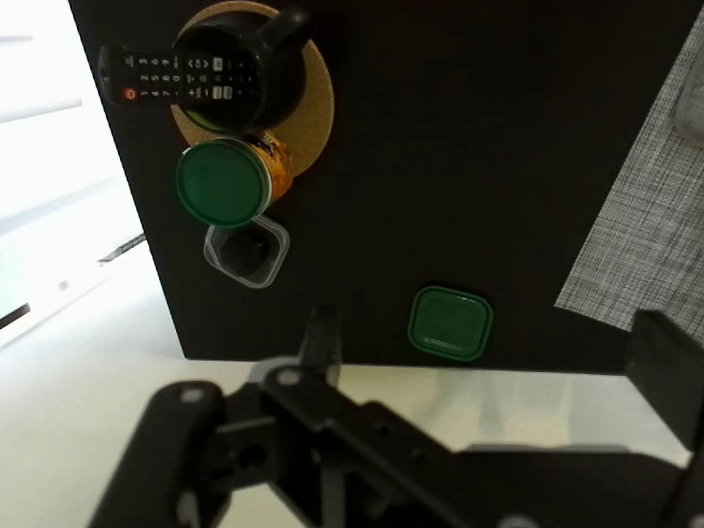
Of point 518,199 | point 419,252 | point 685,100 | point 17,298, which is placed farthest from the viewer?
point 17,298

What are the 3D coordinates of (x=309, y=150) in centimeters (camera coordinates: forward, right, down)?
(56.9, -4.4, -11.9)

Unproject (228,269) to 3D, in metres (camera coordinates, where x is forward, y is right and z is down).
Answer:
(0.628, -0.142, 0.006)

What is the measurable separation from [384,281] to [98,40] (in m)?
0.404

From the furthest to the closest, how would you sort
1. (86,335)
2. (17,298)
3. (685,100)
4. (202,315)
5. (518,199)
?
(17,298)
(86,335)
(202,315)
(518,199)
(685,100)

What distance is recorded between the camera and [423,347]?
0.646 m

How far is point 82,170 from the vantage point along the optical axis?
1.297m

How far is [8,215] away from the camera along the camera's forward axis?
3.779ft

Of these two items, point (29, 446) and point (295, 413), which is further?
point (29, 446)

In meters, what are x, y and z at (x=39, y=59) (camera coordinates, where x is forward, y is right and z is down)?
(1.426, -0.799, -0.526)

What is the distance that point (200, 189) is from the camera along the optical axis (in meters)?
0.539

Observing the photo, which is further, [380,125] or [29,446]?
[29,446]

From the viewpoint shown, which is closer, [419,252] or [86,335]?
[419,252]

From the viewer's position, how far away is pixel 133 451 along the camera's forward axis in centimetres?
9.4

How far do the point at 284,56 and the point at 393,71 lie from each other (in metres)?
0.105

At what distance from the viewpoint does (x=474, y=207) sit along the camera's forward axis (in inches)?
21.82

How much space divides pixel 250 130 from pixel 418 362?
341 mm

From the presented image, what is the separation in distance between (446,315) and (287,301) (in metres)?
0.200

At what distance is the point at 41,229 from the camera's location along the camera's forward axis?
1192mm

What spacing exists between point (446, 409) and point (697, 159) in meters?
0.344

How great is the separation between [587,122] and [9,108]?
132.3 centimetres

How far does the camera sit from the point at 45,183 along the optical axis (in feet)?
4.093

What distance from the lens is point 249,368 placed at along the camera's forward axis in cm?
71.9
